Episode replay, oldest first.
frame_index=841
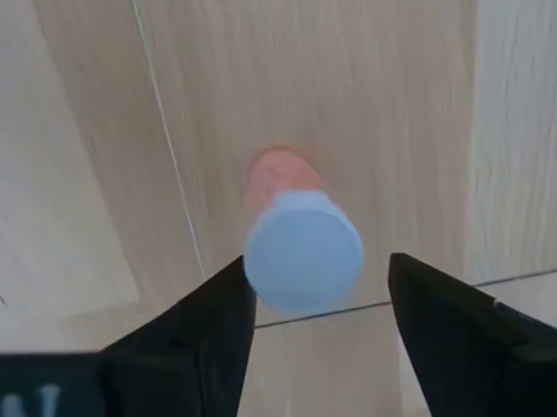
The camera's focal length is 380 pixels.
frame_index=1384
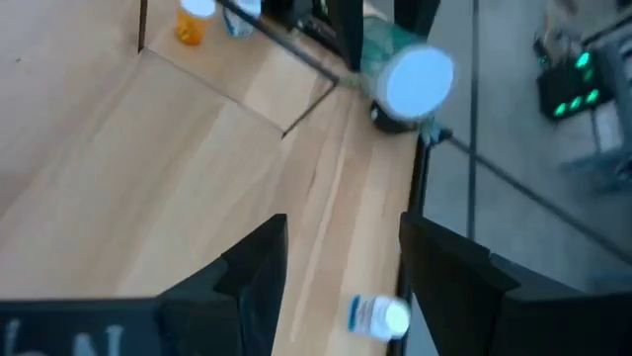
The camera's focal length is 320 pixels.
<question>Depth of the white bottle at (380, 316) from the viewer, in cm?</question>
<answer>39.8 cm</answer>
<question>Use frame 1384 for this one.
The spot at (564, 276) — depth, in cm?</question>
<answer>231.4 cm</answer>
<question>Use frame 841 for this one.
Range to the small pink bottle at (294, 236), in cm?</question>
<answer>8.2 cm</answer>
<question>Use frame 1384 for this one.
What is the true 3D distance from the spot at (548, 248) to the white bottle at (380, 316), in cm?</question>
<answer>253.3 cm</answer>
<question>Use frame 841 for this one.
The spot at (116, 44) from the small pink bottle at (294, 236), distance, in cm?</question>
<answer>12.9 cm</answer>
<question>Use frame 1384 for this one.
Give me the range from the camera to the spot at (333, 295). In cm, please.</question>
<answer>45.3 cm</answer>
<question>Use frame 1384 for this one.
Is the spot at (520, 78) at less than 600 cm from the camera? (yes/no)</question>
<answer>yes</answer>
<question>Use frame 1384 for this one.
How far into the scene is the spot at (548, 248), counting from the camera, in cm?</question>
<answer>231.9 cm</answer>
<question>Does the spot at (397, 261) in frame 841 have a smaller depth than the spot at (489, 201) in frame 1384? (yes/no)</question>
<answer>yes</answer>
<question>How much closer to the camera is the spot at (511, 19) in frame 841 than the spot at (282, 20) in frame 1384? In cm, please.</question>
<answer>42.4 cm</answer>
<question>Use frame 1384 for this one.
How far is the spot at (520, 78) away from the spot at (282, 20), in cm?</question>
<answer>294.1 cm</answer>
